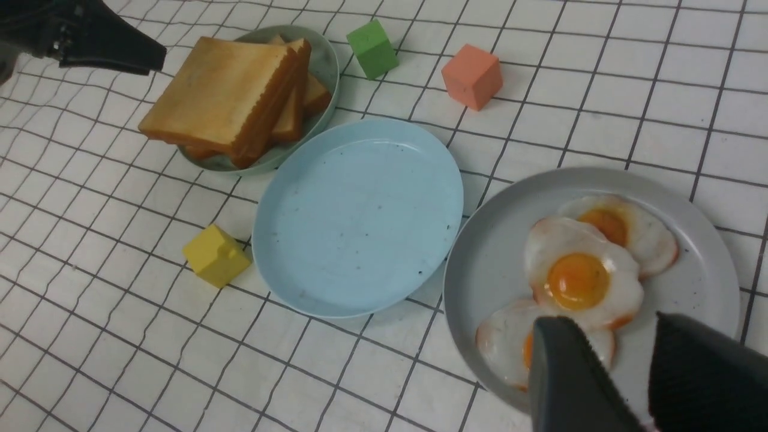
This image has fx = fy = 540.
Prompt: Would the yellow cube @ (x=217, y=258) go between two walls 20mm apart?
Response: no

